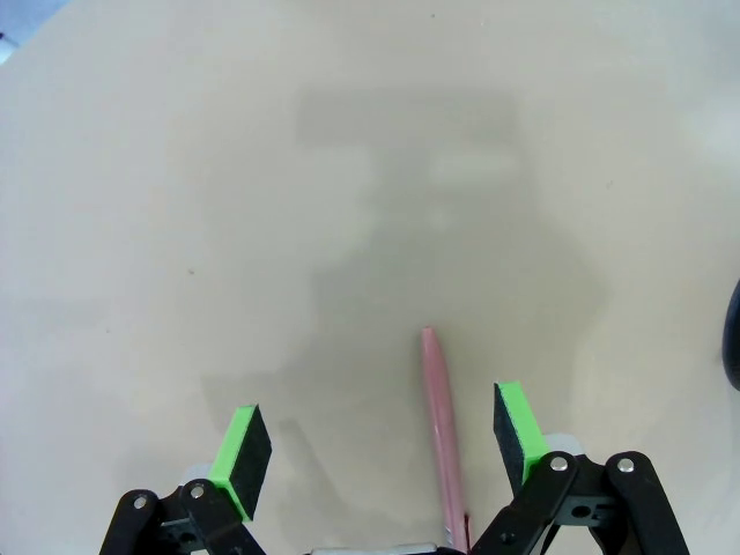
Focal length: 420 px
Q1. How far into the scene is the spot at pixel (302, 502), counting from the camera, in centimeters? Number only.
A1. 18.3

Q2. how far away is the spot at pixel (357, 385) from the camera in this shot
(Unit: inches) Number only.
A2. 6.6

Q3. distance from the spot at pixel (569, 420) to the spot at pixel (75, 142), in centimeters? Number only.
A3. 25.8

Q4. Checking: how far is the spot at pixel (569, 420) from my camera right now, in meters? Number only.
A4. 0.165

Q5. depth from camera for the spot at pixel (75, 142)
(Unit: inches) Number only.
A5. 6.0

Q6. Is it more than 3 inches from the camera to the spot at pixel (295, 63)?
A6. Yes

